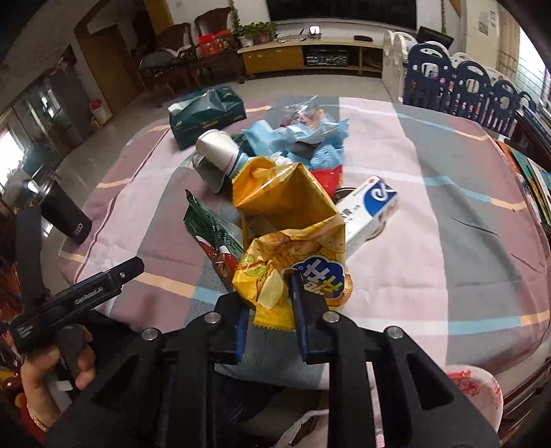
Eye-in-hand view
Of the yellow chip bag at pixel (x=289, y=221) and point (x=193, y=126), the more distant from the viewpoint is point (x=193, y=126).
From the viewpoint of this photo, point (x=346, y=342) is 6.1 cm away.
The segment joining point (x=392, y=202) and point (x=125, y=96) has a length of 483.8 cm.
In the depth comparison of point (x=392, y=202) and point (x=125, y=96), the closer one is point (x=392, y=202).
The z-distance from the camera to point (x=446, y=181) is 23.3 cm.
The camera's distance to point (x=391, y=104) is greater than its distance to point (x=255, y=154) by 9.9 cm.
